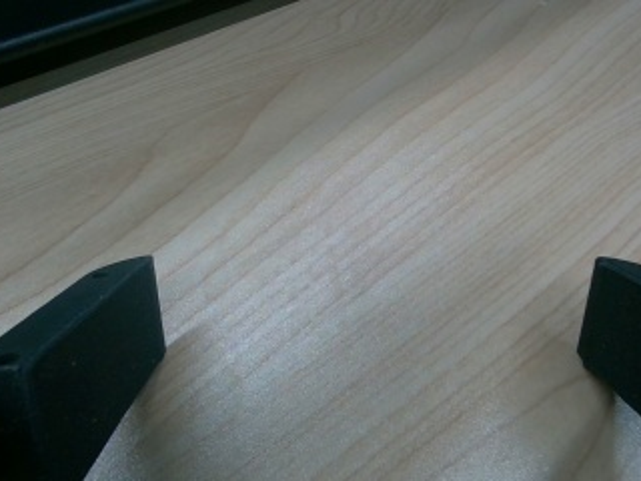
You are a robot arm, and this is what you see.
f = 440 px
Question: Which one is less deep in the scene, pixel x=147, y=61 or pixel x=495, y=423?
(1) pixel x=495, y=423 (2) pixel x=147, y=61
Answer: 1

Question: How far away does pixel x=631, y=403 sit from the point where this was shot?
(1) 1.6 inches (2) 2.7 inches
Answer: 2

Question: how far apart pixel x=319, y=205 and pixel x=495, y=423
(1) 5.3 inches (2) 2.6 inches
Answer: 2

